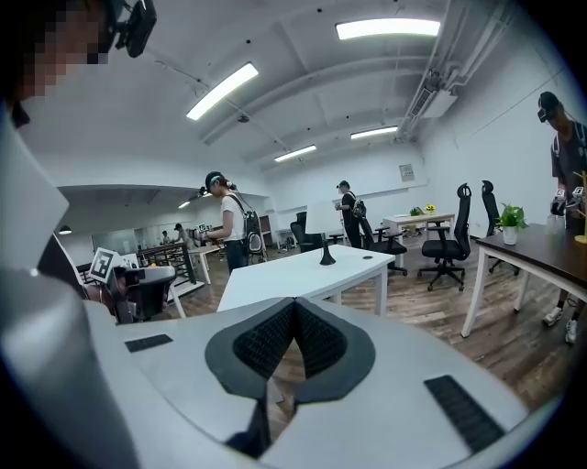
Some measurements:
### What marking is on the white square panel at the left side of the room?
It has a black-and-white blocky square pattern, like a printed marker tag.

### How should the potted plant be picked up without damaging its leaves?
Grip it by the pot

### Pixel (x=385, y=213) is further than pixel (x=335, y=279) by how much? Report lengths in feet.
11.4ft, approximately.

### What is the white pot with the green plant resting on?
The dark-topped table on the right

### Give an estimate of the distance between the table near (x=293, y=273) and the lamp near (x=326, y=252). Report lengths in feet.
Just about 0.8ft.

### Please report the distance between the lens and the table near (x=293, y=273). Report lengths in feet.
Roughly 2.5ft.

